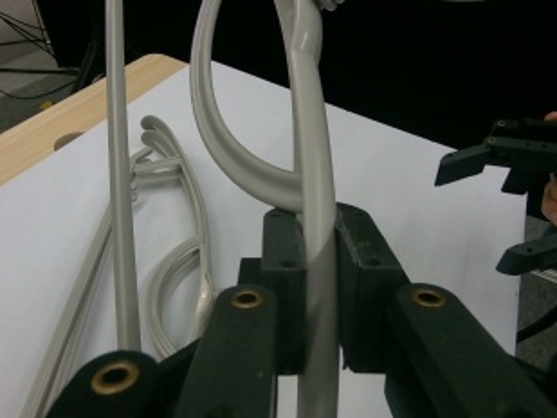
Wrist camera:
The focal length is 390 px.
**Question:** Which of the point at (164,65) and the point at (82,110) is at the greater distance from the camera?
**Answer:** The point at (164,65).

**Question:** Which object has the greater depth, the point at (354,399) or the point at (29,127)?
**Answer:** The point at (29,127).

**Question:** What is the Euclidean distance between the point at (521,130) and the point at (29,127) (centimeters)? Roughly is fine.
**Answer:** Approx. 54 centimetres.

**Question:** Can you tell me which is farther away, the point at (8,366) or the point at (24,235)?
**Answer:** The point at (24,235).

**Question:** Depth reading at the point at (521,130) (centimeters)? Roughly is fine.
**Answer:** Approx. 29 centimetres.

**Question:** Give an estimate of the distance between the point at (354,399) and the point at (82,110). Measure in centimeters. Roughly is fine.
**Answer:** Approx. 48 centimetres.

